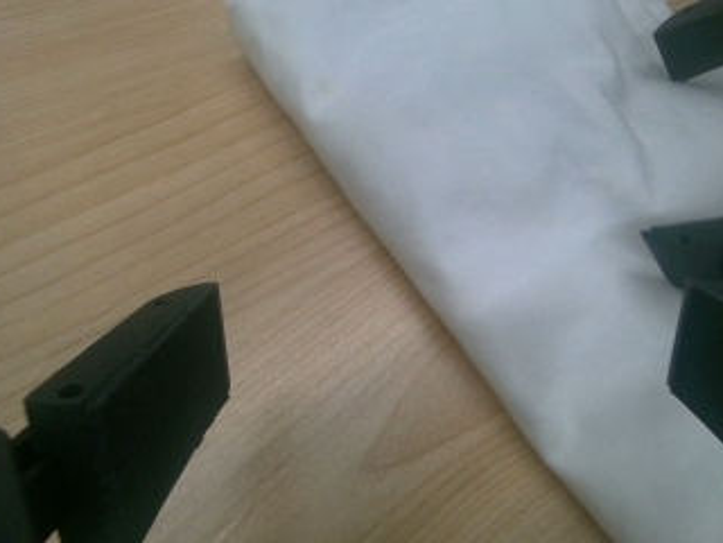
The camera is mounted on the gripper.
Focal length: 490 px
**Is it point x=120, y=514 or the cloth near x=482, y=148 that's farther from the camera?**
cloth near x=482, y=148

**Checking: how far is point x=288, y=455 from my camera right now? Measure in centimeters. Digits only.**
12.6

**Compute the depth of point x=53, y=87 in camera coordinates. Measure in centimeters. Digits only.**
17.7

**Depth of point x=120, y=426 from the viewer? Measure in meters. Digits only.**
0.066

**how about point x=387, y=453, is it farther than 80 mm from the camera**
yes

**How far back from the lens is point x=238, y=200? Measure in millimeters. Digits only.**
159

